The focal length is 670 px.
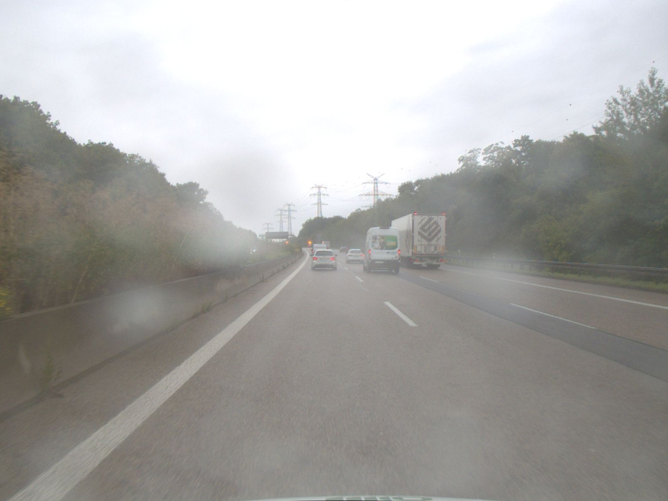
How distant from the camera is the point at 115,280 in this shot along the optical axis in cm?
990

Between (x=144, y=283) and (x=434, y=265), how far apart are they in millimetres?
38524

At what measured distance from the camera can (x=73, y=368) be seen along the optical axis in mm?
7593

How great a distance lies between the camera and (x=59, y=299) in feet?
27.0

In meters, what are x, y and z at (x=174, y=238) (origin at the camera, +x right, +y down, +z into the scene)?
(-3.63, -0.26, 15.40)

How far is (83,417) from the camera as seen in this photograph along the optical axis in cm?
619

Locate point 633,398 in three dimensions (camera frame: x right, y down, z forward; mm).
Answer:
(3147, 1477, 7035)

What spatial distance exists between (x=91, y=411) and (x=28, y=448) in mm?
1258

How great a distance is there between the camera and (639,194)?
112 feet

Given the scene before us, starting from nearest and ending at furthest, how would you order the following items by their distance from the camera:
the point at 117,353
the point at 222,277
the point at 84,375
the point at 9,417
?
1. the point at 9,417
2. the point at 84,375
3. the point at 117,353
4. the point at 222,277

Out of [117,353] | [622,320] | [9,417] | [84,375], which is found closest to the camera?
[9,417]

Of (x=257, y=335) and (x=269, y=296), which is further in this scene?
(x=269, y=296)

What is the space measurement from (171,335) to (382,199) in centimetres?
3804

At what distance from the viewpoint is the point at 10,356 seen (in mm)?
6319

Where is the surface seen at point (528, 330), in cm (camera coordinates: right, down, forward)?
(368, 145, 1271)

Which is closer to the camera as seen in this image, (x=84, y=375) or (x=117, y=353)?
(x=84, y=375)

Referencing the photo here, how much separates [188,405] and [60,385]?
1466 millimetres

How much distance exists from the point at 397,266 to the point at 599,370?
31.4 m

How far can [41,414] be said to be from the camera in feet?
20.3

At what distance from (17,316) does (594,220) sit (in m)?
39.5

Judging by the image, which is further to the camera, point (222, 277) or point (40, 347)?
point (222, 277)

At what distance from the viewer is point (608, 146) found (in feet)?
115

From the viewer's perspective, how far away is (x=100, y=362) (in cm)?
861
